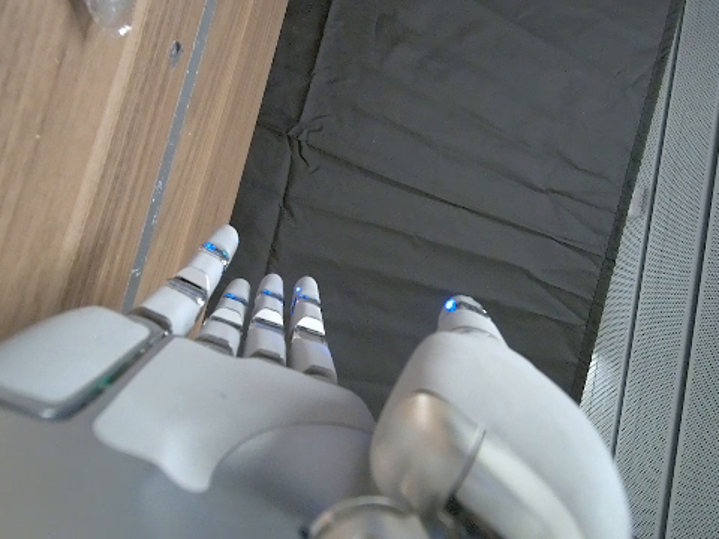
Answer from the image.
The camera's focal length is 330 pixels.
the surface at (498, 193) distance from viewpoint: 763 millimetres
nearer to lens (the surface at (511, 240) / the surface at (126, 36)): the surface at (126, 36)
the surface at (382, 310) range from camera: 681 millimetres
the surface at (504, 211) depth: 766 millimetres
